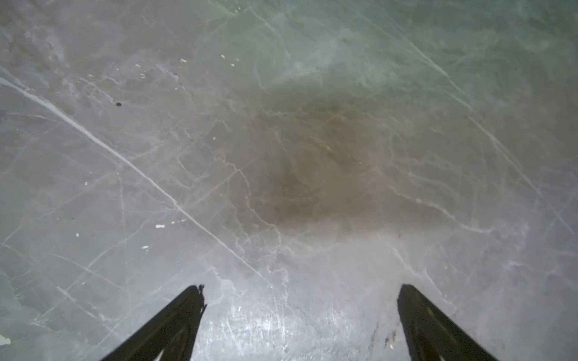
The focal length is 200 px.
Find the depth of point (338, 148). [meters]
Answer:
I'd estimate 0.151 meters.
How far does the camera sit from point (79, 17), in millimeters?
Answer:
About 151 millimeters from the camera.
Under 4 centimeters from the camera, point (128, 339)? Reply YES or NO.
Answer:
NO
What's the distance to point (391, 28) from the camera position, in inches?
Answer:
It's 6.1 inches away.
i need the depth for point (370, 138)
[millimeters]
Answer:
It's roughly 152 millimeters from the lens.
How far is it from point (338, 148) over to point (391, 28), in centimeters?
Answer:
Estimated: 9.6 centimeters.
